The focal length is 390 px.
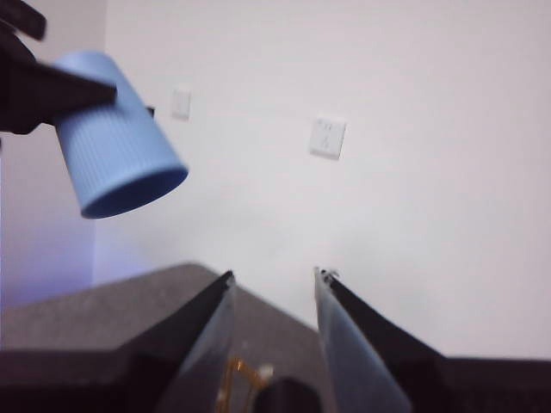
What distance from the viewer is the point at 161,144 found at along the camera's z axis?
240mm

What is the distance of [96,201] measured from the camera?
0.220 m

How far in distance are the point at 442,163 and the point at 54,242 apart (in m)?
1.342

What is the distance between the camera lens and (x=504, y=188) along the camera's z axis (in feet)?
2.354

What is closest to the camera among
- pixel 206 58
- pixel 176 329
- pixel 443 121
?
pixel 176 329

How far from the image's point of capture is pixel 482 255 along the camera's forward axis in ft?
2.480

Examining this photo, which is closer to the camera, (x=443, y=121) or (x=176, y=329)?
(x=176, y=329)

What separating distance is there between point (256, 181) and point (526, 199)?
624 mm

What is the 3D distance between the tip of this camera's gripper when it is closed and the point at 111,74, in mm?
202

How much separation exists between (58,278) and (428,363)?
1.693m

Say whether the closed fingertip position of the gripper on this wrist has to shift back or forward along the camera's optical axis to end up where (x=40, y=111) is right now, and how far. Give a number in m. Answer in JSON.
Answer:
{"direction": "forward", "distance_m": 0.098}

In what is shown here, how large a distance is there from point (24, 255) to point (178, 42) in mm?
916

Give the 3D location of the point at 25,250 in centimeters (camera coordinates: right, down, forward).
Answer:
(-89.9, 16.0, 136.5)

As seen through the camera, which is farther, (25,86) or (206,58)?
(206,58)

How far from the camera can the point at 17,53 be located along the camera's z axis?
8.42 inches

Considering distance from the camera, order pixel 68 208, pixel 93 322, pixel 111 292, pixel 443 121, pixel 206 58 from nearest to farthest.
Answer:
pixel 443 121, pixel 93 322, pixel 111 292, pixel 206 58, pixel 68 208

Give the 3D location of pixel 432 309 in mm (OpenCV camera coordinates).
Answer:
(320, 222, 830)

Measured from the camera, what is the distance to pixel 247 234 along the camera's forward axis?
111.1cm

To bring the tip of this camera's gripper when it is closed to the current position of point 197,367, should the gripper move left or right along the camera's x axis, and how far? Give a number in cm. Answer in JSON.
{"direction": "left", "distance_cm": 1.9}

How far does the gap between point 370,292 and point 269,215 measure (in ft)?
1.092

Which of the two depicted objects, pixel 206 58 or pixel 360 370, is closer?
pixel 360 370

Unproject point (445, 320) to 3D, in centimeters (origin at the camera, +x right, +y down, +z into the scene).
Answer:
(34.2, 24.2, 81.8)

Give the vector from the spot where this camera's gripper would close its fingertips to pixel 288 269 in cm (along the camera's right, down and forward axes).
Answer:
(1.7, 14.8, 91.0)

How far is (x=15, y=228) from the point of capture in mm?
1314

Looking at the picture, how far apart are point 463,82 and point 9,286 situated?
1534 millimetres

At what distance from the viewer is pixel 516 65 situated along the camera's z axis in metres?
0.683

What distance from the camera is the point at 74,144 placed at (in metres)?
0.229
